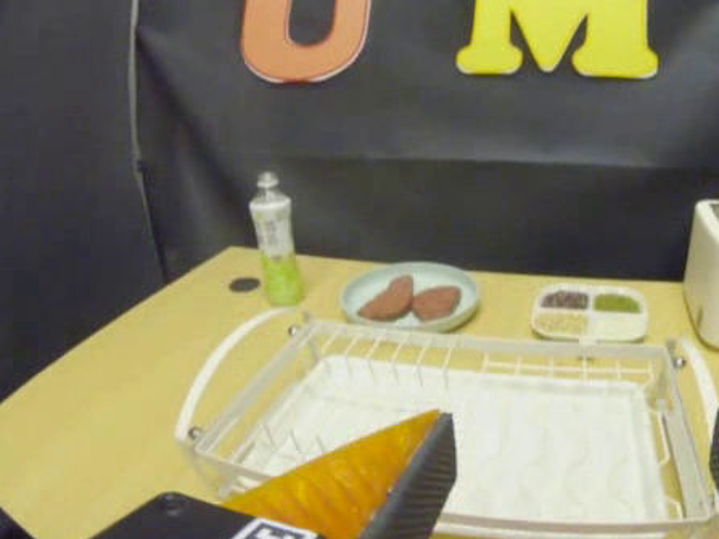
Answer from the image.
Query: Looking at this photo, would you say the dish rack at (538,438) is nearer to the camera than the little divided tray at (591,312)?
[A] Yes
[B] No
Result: [A]
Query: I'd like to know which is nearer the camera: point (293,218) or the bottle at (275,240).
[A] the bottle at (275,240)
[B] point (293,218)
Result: [A]
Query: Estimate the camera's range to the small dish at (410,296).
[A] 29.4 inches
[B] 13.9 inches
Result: [A]
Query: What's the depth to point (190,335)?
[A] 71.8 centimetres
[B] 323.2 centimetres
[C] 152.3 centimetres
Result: [A]
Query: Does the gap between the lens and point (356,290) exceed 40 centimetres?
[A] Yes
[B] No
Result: [A]
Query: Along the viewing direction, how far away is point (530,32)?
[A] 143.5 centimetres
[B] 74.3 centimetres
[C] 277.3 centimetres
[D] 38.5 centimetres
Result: [B]
